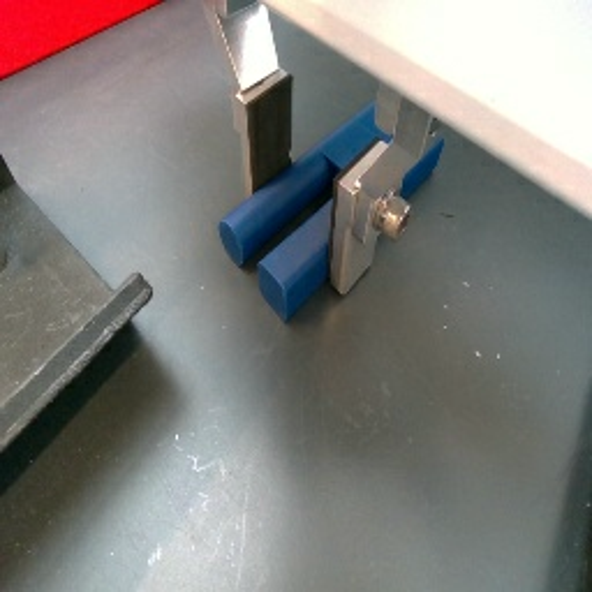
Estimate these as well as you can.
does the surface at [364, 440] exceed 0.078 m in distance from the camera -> Yes
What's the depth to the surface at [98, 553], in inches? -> 3.8 in or so.
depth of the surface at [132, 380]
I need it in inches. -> Estimated at 4.7 in.
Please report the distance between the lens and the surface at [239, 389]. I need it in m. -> Roughly 0.120 m from the viewpoint.
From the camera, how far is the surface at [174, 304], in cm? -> That's 13.4 cm.
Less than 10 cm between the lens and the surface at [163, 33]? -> No
